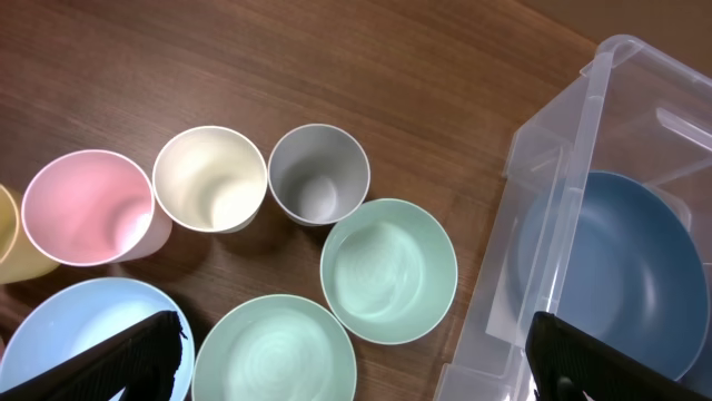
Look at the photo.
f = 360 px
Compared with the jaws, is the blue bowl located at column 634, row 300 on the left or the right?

right

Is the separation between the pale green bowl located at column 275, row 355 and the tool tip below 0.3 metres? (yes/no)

yes

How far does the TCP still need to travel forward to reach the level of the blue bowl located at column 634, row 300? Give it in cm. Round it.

22 centimetres

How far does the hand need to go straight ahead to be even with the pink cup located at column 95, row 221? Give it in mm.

180 millimetres

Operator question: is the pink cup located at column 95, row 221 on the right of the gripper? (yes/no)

no

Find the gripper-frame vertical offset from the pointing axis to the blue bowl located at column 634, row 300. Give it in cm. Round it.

down by 18 centimetres

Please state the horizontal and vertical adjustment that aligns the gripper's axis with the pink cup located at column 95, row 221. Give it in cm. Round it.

left by 21 centimetres, down by 7 centimetres

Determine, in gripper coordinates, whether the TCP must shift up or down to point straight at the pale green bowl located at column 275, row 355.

down

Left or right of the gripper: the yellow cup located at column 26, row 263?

left

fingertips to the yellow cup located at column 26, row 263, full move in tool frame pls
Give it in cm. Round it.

left by 22 centimetres, down by 7 centimetres, forward by 12 centimetres

